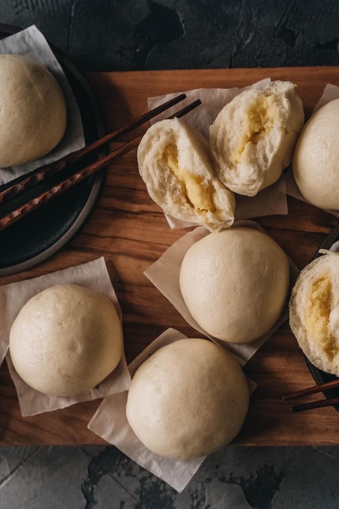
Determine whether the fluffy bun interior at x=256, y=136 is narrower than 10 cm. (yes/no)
Yes.
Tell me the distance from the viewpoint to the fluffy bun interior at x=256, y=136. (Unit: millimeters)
That's 541 mm.
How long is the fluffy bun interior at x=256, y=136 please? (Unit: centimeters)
Probably 8.4 cm.
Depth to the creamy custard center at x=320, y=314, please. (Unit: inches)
Its depth is about 21.0 in.
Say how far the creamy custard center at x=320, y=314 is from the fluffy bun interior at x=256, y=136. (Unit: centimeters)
I'd say 13.1 cm.
